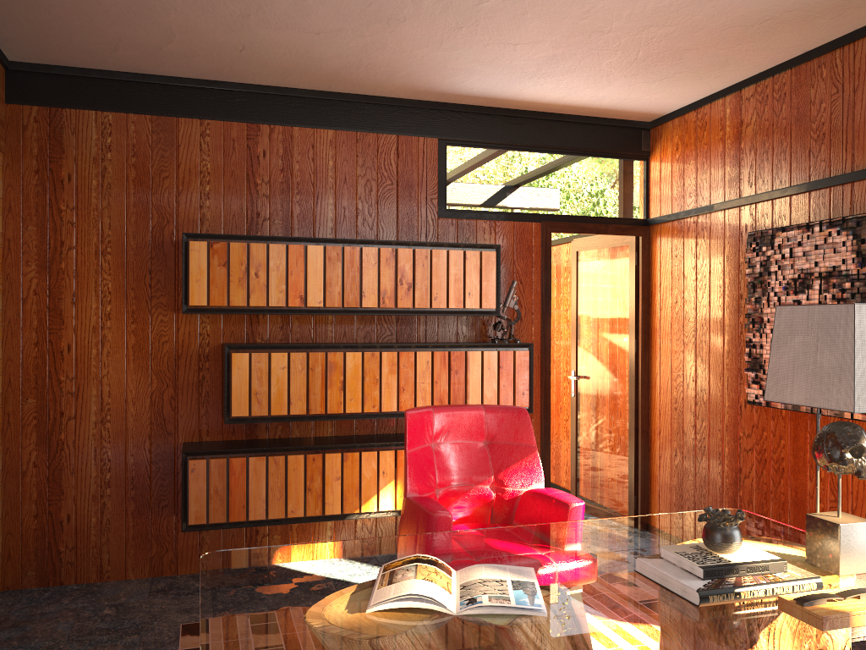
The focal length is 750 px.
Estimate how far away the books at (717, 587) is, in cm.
197.7
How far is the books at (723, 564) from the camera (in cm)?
199.4
